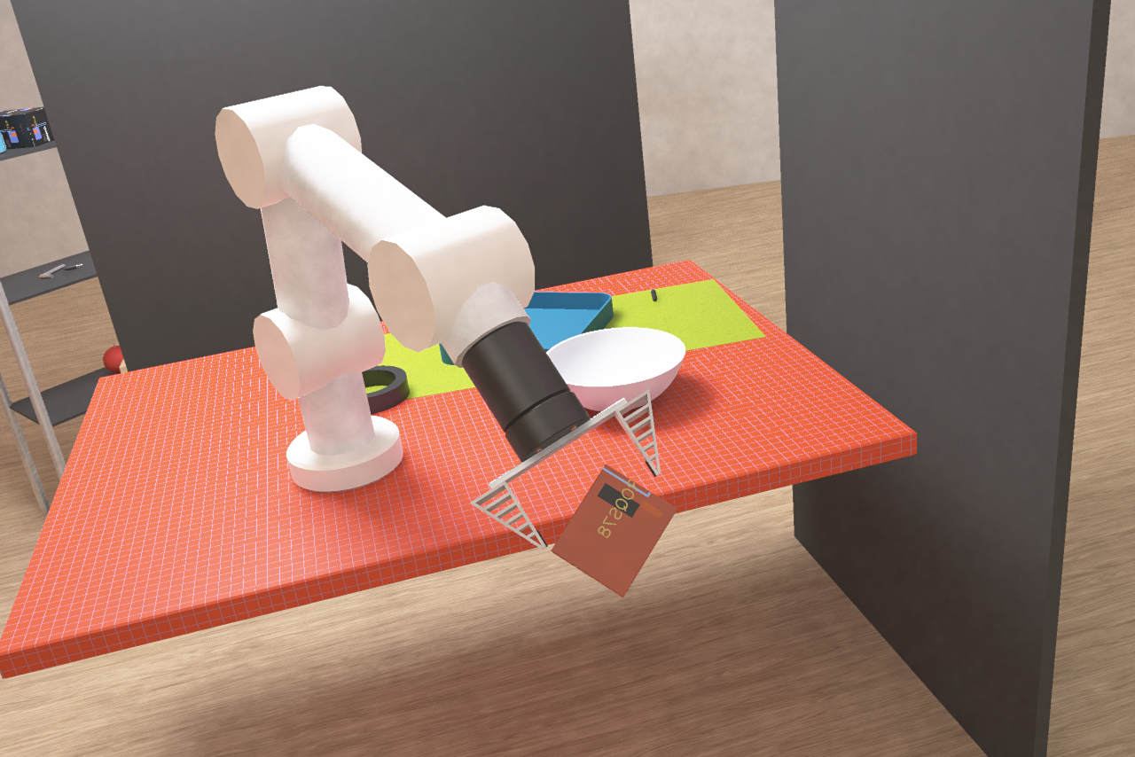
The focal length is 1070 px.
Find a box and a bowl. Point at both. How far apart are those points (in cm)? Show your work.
Box: at (614, 530), depth ~ 86.7 cm
Bowl: at (618, 364), depth ~ 138.4 cm
Offset in the image plane ~ 14.4 cm
Depth offset = 138.4 - 86.7 = 51.7 cm
Distance = sqrt(offset in the image plane**2 + depth offset**2) = sqrt(14.4**2 + 51.7**2) = 53.7 cm
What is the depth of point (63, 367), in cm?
344.4
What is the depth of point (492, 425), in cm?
130.6
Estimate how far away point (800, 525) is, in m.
2.04
